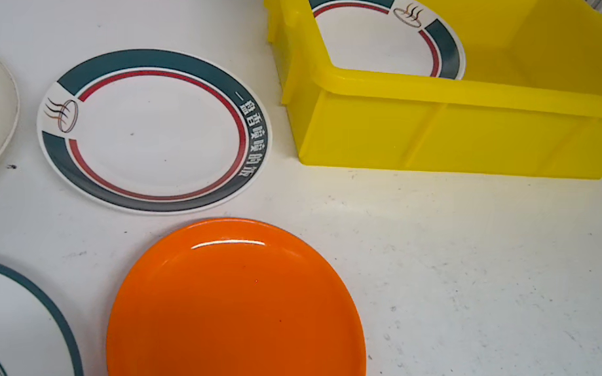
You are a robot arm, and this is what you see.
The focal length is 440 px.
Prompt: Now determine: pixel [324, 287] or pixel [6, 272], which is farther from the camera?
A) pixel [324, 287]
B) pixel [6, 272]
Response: A

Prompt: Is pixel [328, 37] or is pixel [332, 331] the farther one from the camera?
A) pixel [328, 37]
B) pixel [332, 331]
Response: A

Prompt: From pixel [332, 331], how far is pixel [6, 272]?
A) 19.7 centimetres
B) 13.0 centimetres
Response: A

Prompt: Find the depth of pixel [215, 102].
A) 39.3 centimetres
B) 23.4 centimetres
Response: A

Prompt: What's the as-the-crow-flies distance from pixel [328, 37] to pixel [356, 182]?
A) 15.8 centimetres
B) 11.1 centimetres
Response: A

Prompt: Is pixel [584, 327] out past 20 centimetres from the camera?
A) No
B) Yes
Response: B

